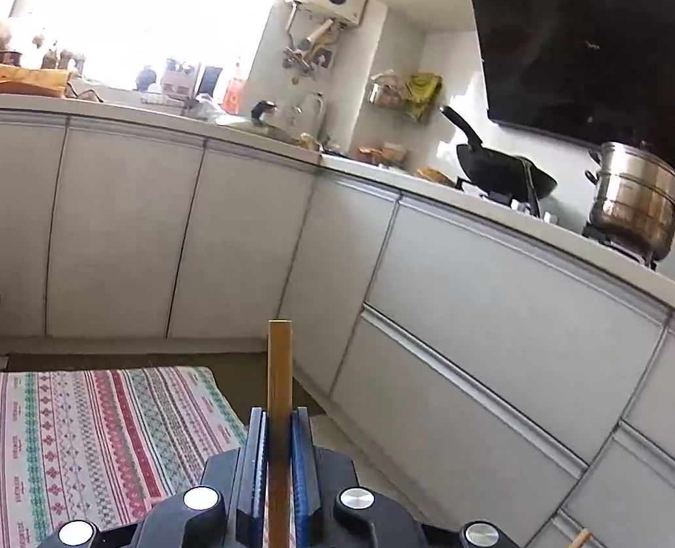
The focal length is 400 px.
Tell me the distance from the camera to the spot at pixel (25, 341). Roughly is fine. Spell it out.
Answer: ninety centimetres
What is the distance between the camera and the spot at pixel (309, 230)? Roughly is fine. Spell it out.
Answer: one hundred thirty-three centimetres
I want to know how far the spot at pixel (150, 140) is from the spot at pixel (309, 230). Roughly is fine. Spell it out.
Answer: fifty-nine centimetres
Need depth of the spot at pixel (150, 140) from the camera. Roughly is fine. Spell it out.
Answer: ninety-six centimetres
